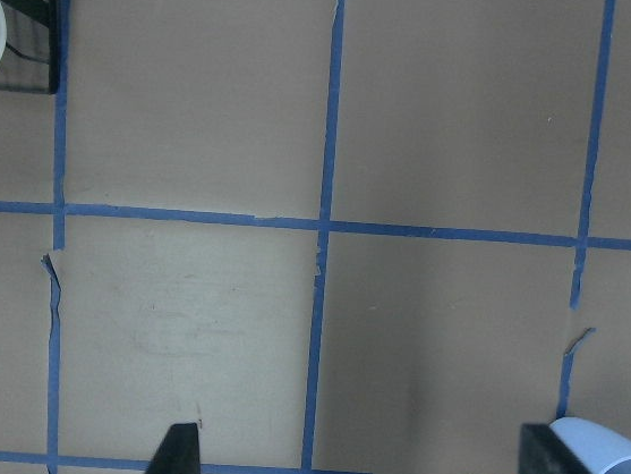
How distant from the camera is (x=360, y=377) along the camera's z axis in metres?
0.50

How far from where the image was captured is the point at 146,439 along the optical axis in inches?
19.49

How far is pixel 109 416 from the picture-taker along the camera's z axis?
0.49 m

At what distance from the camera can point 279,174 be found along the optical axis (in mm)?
480

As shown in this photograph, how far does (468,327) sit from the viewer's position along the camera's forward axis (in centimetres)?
49.5

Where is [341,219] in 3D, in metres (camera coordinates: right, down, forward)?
(0.024, -0.016, 0.484)

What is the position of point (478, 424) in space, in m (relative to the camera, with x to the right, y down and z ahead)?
(0.157, 0.180, 0.501)

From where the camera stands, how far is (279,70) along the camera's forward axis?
0.47 meters

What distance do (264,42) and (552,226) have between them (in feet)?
1.02

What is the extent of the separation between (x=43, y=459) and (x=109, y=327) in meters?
0.14

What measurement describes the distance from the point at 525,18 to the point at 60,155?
43.5 cm

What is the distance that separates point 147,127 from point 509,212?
0.34 meters

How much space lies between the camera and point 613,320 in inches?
19.58

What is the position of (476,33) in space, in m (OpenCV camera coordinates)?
(0.144, -0.182, 0.475)

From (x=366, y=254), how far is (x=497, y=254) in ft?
0.40

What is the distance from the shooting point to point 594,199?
19.23 inches

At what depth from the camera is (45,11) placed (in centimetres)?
44.8

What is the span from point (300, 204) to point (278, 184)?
0.03 m
